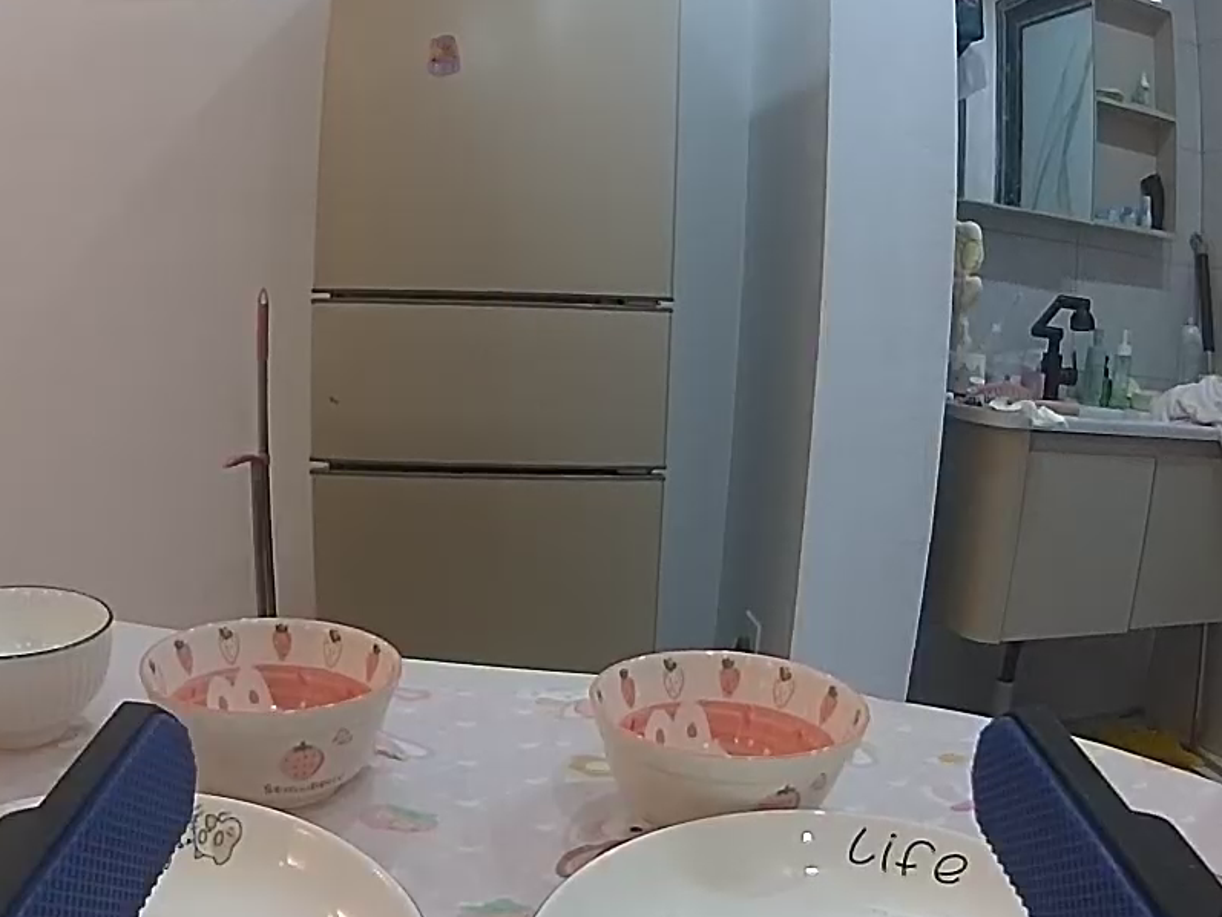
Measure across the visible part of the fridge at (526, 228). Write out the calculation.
True size ≈ 51.8 cm
Endpoints: (316, 220), (673, 235)
Size in the image = √((673 - 316)² + (235 - 220)²) = 357 px
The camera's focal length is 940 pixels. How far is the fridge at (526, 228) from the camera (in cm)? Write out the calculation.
Distance from the camera = focal length × true size / size in the image = 940 × 51.8 / 357 = 136.4 cm
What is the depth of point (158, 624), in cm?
181.4
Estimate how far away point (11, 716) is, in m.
0.39
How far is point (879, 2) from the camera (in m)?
1.41
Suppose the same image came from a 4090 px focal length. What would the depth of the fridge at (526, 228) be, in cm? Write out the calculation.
Distance from the camera = focal length × true size / size in the image = 4090 × 51.8 / 357 = 593.5 cm
